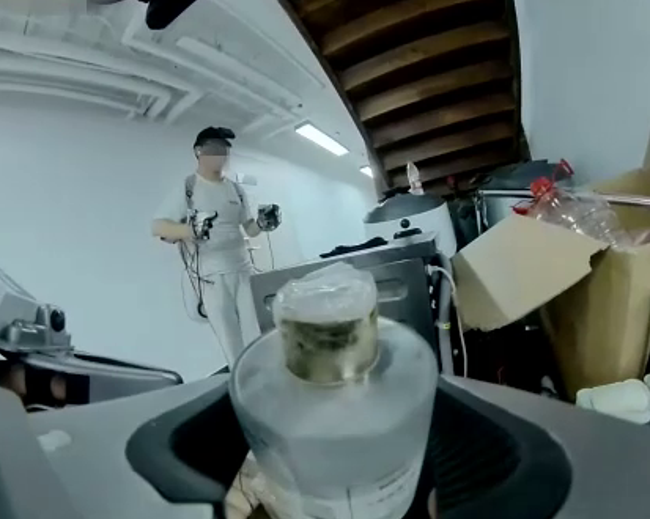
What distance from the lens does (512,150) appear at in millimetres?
1727

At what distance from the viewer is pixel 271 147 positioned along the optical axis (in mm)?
2837

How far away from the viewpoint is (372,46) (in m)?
1.22

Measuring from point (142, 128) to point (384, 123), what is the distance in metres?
1.99

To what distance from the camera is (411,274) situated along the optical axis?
0.48 m

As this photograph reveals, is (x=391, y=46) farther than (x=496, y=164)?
No

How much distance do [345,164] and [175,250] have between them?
3.94 meters

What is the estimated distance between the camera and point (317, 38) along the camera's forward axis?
121.0 cm

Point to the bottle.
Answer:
(336,426)

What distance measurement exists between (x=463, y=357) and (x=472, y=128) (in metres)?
2.08

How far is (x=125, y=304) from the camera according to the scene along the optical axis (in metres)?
1.32

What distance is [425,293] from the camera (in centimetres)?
46.9

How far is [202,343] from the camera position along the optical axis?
1.75m

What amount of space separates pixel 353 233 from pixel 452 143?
2754mm

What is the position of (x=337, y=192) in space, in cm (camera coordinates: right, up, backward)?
(22.2, 121.2, -419.0)

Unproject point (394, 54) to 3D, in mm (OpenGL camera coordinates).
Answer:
(449, 1385, -1251)

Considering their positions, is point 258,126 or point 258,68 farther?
point 258,126

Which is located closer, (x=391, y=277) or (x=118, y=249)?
(x=391, y=277)
